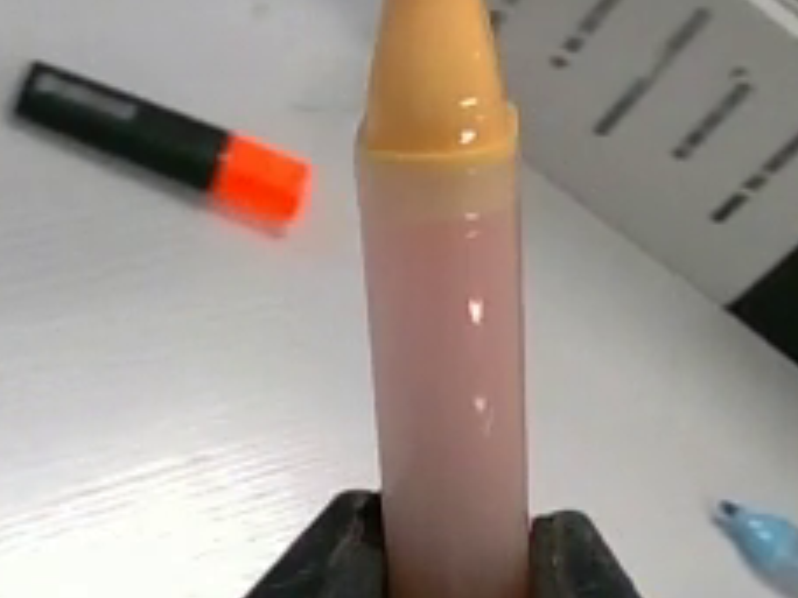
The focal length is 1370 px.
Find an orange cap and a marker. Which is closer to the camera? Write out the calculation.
Orange cap: at (264, 183), depth ≈ 49.2 cm
Marker: at (442, 236), depth ≈ 11.8 cm
Depths: 11.8 < 49.2
Closer to the camera: marker
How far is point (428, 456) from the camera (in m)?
0.126
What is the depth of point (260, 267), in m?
0.492
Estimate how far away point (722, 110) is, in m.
0.537
